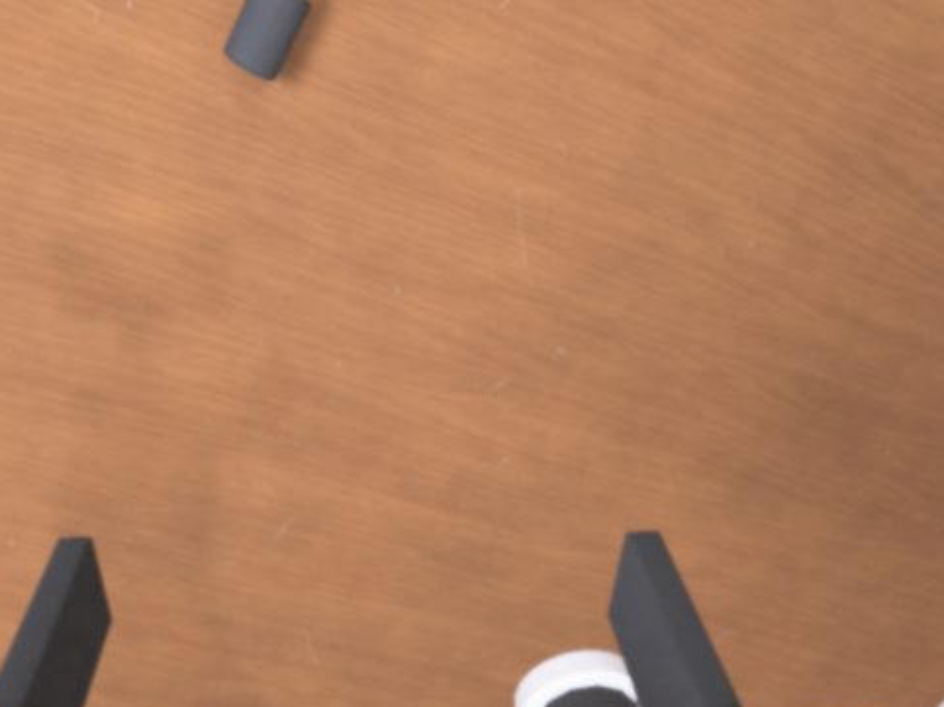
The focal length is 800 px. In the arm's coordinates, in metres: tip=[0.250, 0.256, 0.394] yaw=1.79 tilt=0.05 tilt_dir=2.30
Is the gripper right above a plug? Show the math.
Plug: at (271, 18)
Where the gripper would land: (327, 90)
Error right in the picture ≈ -0.021 m
Error up in the picture ≈ 0.032 m
Picture right, in the arm's axes = (cos(yaw), sin(yaw)) = (cos(1.79), sin(1.79)) = (-0.217, 0.976)
Picture up, in the arm's axes = (-sin(yaw), cos(yaw)) = (-0.976, -0.217)
Move = error right · picture right + error up · picture up = -0.021 · (-0.217, 0.976) + 0.032 · (-0.976, -0.217) = (-0.027, -0.027) m
Target = tip + move = (0.250, 0.256) + (-0.027, -0.027) = (0.223, 0.229) m
Length of the move = √((-0.027)² + (-0.027)²) = 0.038 m
Lined up (within 0.02 m)? 0.038 ≥ 0.02, so no
